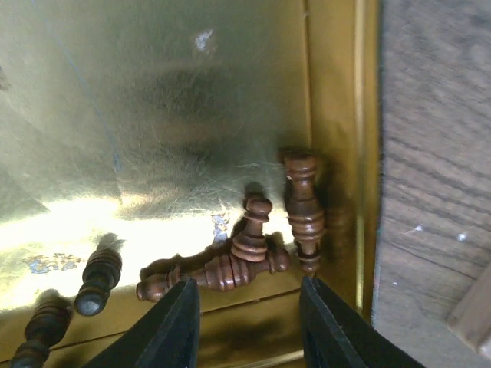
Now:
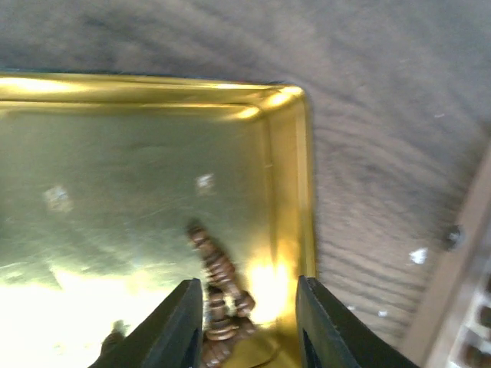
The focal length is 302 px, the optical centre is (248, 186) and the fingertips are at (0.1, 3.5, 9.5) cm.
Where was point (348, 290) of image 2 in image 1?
[418, 206]
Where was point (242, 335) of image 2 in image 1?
[273, 267]
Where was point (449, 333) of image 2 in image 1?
out of view
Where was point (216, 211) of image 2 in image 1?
[222, 90]
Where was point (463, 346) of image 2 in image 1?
out of view
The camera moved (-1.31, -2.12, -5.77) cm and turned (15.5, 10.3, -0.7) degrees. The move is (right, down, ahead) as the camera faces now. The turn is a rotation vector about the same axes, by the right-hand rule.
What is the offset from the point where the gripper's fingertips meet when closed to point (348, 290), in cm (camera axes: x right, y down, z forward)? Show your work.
In image 1: (418, 206)
Lens distortion: small
Corrected for the turn = (418, 206) rotated by (-15.5, -10.3, 0.7) degrees = (359, 288)
Shift in x = 359 - 348 = 11 px
Pixels from centre = 359 - 248 = 111 px
Depth = (focal length * move right - pixels from centre * move ahead) / shift = (302 * (-1.31) - 111 * (-5.77)) / 11 = (-395.62 - (-640.47)) / 11 = 244.85 / 11 = 22.3 cm
Right of the camera = (x - centre x) * depth / focal length = (348 - 248) * 22.3 / 302 = 7.4 cm
Down from the camera = (y - centre y) * depth / focal length = (290 - 186) * 22.3 / 302 = 7.7 cm
From the fingertips = (right, down, depth) - fingertips = (7.4, 7.7, 22.3) - (0.1, 3.5, 9.5) = (7.3, 4.2, 12.8) cm
Between the fingers? no
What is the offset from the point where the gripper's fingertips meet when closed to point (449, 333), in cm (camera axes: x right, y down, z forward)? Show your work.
In image 1: out of view, so can't triangulate
Estimated depth ~ 23.7 cm
Right of the camera ~ 16.1 cm
Down from the camera ~ 11.7 cm
From the fingertips = (right, down, depth) - fingertips = (16.1, 11.7, 23.7) - (0.1, 3.5, 9.5) = (16.0, 8.2, 14.2) cm
Between the fingers? no
